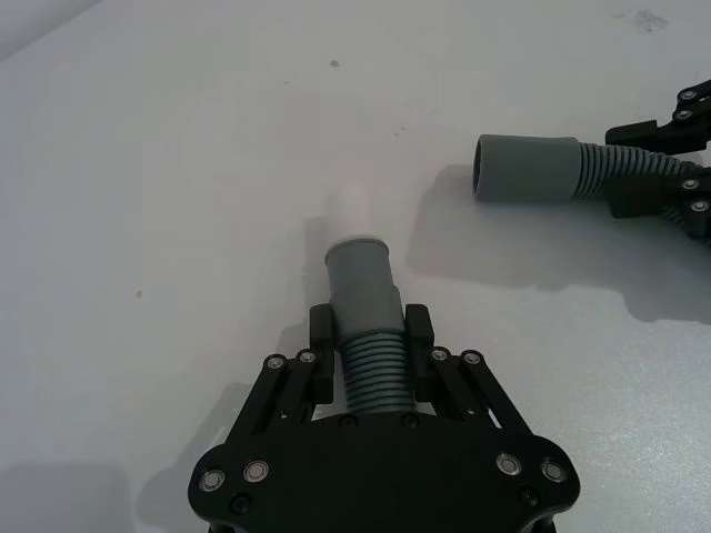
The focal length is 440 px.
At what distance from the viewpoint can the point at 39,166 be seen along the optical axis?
0.151m

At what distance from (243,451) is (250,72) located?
0.501 ft

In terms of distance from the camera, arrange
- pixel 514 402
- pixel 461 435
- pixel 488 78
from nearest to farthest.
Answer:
pixel 461 435
pixel 514 402
pixel 488 78

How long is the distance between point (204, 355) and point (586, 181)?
0.443 ft

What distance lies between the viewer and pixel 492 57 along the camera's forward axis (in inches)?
8.05

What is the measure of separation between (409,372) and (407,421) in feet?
0.105

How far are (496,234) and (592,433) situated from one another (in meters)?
0.069

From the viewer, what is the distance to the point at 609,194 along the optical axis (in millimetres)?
146

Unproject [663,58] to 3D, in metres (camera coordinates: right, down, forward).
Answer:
(0.158, -0.107, 0.221)

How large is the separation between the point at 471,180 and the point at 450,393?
0.087 meters

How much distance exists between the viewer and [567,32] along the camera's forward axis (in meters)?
0.222

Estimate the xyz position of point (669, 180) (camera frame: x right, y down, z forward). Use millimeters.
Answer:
(100, -28, 138)

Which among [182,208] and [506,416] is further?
[182,208]

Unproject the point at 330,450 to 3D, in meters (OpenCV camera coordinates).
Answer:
(-0.005, 0.036, 0.086)

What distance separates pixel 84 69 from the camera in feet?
0.581

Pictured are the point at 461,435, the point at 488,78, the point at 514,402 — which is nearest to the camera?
the point at 461,435

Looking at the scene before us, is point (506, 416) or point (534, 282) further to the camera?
point (534, 282)

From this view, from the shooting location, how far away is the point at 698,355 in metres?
0.141

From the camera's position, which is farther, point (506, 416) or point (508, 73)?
point (508, 73)

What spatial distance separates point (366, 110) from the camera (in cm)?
17.8

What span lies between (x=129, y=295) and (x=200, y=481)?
0.228ft

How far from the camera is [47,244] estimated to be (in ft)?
0.445

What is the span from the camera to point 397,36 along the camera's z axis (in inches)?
8.04
